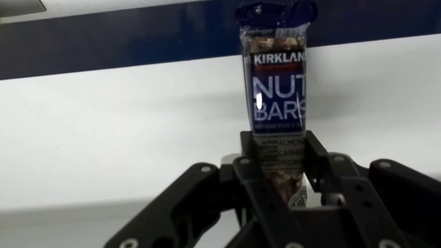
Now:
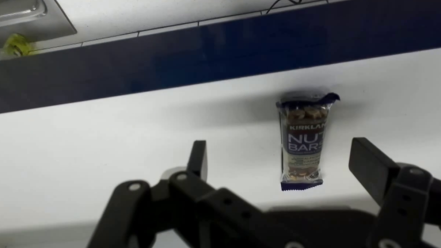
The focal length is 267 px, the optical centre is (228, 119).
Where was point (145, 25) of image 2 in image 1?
[120, 6]
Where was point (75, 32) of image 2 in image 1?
[44, 9]
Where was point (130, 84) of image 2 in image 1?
[76, 62]
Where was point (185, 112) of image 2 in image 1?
[135, 94]
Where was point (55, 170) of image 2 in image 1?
[2, 152]
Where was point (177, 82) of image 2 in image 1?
[125, 62]
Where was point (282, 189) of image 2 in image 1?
hidden
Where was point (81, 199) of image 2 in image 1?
[35, 183]
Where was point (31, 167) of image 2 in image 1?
out of view
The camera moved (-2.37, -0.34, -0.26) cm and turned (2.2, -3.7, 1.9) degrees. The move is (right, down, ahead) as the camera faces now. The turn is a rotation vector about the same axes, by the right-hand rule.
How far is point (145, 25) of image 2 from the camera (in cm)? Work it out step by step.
Same point in image 1: (120, 6)
Lens distortion: small
Corrected for the turn = (120, 6) rotated by (-2.2, 3.7, -1.9) degrees = (138, 24)
Parallax in x = 138 − 145 = -7 px, too small to triangulate
Depth by eye ≈ 86.7 cm
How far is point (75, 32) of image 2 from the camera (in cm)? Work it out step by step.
Same point in image 1: (44, 9)
Lens distortion: small
Corrected for the turn = (44, 9) rotated by (-2.2, 3.7, -1.9) degrees = (68, 31)
Parallax in x = 68 − 75 = -7 px, too small to triangulate
Depth by eye ≈ 87.7 cm
